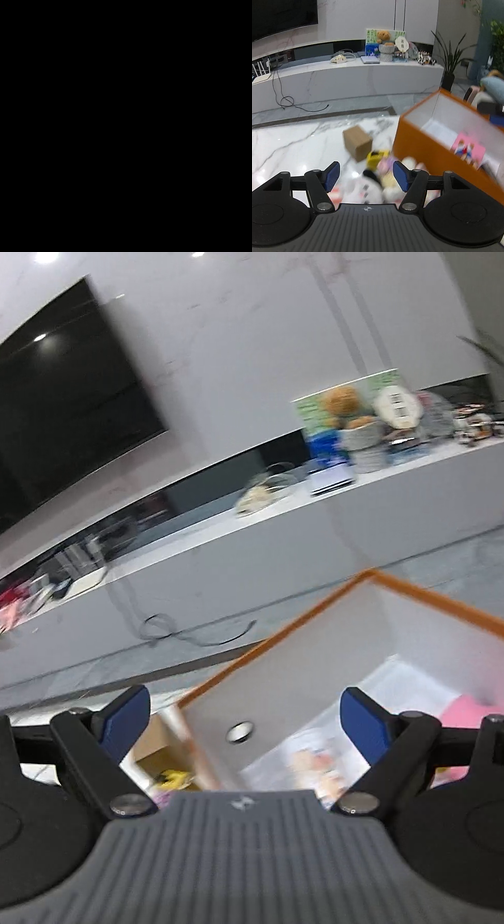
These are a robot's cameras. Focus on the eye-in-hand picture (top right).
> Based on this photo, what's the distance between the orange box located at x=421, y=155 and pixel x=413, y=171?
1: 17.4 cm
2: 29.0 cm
1
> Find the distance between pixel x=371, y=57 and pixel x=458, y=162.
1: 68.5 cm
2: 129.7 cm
2
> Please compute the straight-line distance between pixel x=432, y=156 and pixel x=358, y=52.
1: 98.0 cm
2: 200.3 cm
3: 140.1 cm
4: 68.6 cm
3
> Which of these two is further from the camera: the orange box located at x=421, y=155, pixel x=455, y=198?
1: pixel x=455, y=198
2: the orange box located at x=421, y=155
2
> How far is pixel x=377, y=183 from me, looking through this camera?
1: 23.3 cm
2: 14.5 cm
1
